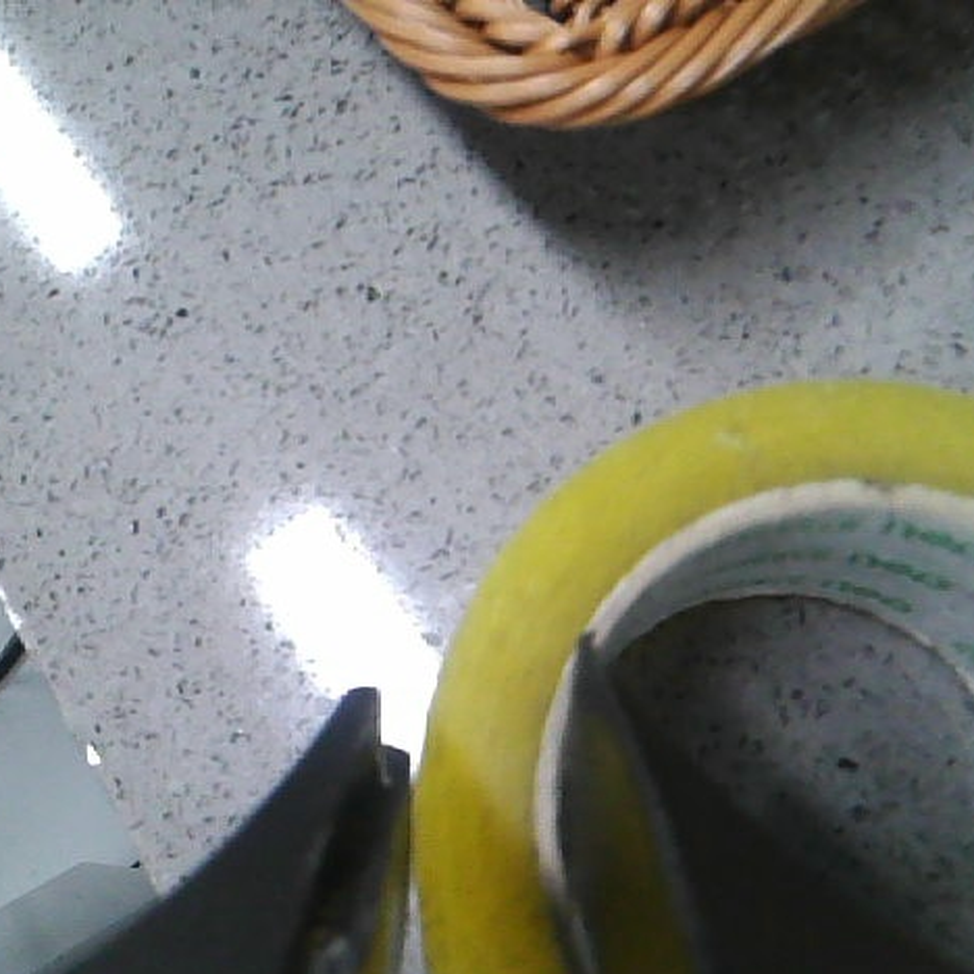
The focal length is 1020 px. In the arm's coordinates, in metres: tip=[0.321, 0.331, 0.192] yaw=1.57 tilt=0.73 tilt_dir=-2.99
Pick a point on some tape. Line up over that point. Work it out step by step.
Tape: pixel (952, 515)
Spot straight below the gripper: (492, 756)
Error right in the image ≈ 0.054 m
Error up in the image ≈ 0.026 m
Image right, in the arm's axes = (cos(yaw), sin(yaw)) = (cos(1.57), sin(1.57)) = (0.001, 1.000)
Image up, in the arm's axes = (-sin(yaw), cos(yaw)) = (-1.000, 0.001)
Move = error right * image right + error up * image up = 0.054 * (0.001, 1.000) + 0.026 * (-1.000, 0.001) = (-0.026, 0.054) m
New position = tip + move = (0.321, 0.331) + (-0.026, 0.054) = (0.295, 0.385) m
Distance to move = sqrt((-0.026)^2 + 0.054^2) = 0.060 m
Already lined up (within 0.02 m)? 0.060 >= 0.02, so no
